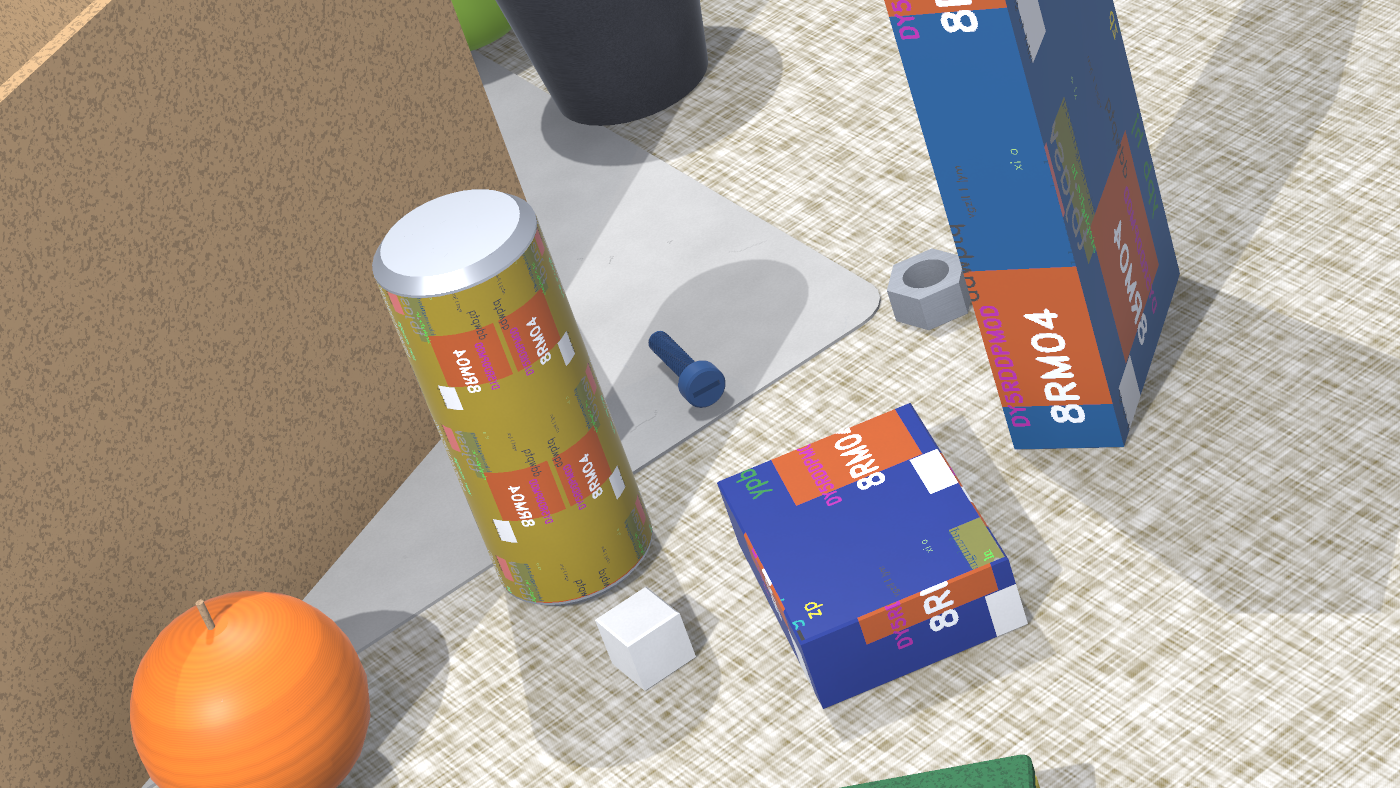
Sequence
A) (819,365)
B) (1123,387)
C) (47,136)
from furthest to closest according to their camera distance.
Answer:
(819,365) → (1123,387) → (47,136)

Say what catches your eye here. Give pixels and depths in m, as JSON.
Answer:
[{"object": "can", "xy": [514, 395], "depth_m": 1.047}, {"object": "cube", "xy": [645, 638], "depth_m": 1.049}]

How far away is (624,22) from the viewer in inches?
51.17

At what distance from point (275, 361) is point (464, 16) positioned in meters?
0.298

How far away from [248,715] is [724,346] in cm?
25.5

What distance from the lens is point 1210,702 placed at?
98.3 centimetres

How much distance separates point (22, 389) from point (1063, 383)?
323mm

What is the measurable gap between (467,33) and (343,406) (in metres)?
0.280

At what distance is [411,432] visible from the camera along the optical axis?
1182mm

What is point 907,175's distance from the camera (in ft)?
4.097

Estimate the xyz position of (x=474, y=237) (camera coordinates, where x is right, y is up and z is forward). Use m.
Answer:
(-0.069, 0.048, 1.036)

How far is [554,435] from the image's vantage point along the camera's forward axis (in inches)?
41.71

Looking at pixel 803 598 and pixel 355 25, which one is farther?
pixel 355 25

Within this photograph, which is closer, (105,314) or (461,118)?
(105,314)

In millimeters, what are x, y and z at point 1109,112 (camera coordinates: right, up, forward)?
(130, 90, 1082)

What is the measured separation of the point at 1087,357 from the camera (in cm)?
106.7

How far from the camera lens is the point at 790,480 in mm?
1076

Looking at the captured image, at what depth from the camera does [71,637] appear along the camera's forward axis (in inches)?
41.49
